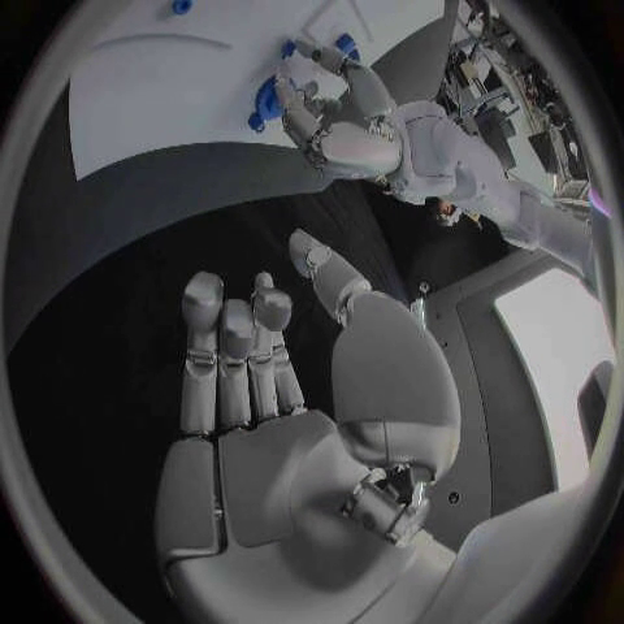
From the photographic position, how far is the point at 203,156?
18.7 cm

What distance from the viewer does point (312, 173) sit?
1.660ft

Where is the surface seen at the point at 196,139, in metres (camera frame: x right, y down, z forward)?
(-0.140, -0.176, 0.155)

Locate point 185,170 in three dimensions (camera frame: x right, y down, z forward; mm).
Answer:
(-174, -161, 183)

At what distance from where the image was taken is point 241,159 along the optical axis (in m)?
0.252

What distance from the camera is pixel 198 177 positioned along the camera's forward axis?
214 millimetres

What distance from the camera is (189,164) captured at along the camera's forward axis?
0.589 ft

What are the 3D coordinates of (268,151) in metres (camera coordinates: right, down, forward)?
(-0.075, -0.250, 0.283)

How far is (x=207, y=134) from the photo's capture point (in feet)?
0.525

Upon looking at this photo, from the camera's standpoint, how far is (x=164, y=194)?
0.184 m

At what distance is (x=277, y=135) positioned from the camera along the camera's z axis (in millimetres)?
256

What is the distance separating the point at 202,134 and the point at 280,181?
29.4 cm

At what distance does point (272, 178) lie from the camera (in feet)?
1.262
